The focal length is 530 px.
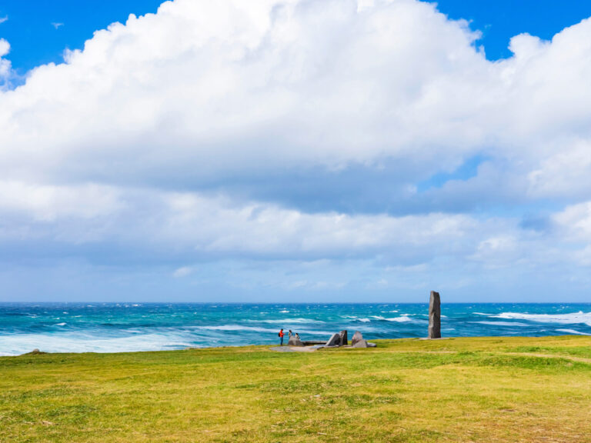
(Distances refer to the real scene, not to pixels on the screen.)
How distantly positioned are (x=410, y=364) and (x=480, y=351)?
20.5ft

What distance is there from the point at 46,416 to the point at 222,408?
16.3ft

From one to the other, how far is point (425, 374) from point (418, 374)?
306mm

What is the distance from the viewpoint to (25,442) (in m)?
12.0

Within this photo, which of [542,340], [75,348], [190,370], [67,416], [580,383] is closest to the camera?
[67,416]

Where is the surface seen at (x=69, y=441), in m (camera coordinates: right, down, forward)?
(-5.19, 5.08, 12.04)

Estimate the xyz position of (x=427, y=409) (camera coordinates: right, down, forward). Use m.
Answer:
(3.86, 5.51, 15.45)

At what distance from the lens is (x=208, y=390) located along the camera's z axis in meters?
19.1

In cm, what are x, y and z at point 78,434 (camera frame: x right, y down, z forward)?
(-526, 519, 1272)

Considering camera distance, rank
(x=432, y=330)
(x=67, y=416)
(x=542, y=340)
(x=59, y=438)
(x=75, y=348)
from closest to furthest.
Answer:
(x=59, y=438) → (x=67, y=416) → (x=542, y=340) → (x=432, y=330) → (x=75, y=348)

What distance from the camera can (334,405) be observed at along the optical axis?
16088mm

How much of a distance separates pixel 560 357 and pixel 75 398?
21969 millimetres

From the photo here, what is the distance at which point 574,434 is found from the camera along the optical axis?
12.6 m

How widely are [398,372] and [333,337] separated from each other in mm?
16881

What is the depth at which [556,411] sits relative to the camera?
1523 cm

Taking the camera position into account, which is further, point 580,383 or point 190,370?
point 190,370

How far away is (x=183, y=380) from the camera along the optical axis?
21.9 m

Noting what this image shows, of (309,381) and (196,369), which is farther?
(196,369)

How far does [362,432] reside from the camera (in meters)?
12.9

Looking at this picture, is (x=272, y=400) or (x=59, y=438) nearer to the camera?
(x=59, y=438)

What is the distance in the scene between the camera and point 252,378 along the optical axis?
2213 cm

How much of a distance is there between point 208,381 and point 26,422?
841 centimetres

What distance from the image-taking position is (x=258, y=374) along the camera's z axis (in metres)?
23.2
